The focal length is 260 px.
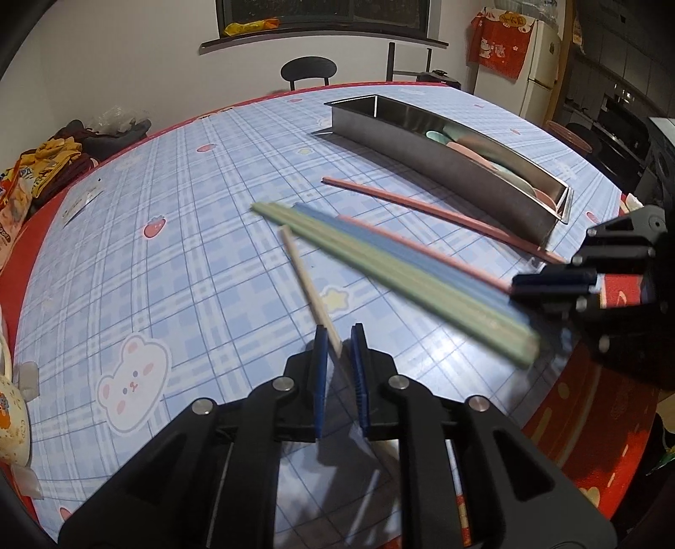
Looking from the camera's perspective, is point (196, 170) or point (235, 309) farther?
point (196, 170)

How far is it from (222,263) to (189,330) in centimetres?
5.2

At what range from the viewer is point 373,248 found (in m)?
0.168

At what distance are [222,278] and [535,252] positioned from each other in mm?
234

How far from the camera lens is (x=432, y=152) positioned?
0.205 metres

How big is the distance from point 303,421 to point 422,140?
22.9 cm

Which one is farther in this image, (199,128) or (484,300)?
(199,128)

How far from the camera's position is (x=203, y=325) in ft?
0.436

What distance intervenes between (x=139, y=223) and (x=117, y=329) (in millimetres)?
117

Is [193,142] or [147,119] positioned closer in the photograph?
[193,142]

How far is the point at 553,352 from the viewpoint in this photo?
0.381 ft

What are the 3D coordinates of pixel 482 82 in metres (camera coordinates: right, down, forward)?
(1.080, -1.400, 1.323)

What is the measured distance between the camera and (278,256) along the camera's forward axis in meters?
0.165

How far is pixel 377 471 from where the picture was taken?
8.8 cm

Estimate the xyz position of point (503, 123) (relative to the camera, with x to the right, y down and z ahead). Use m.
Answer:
(0.357, -0.315, 0.406)

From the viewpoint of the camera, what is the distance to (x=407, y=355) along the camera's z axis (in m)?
0.124

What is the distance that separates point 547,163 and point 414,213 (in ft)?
1.106

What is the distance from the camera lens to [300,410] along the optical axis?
0.070 m

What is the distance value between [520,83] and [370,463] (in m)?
2.058

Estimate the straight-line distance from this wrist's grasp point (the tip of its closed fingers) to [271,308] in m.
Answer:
0.040

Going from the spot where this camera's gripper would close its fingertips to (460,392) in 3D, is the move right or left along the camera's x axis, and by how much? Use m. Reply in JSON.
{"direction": "right", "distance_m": 0.062}

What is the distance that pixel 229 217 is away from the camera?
0.191 m

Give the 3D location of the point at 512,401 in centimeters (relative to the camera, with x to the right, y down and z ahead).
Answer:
(9.4, 7.0, 10.3)

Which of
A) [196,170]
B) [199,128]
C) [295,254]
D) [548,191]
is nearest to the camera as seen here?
[295,254]

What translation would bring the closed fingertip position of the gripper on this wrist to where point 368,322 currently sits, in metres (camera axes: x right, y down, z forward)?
(0.017, -0.008, 0.006)

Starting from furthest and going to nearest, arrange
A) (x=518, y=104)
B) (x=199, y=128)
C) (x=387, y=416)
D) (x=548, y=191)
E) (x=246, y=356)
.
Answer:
1. (x=518, y=104)
2. (x=199, y=128)
3. (x=548, y=191)
4. (x=246, y=356)
5. (x=387, y=416)

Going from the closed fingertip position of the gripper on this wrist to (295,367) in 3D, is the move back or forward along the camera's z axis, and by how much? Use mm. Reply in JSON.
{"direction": "back", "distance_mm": 41}
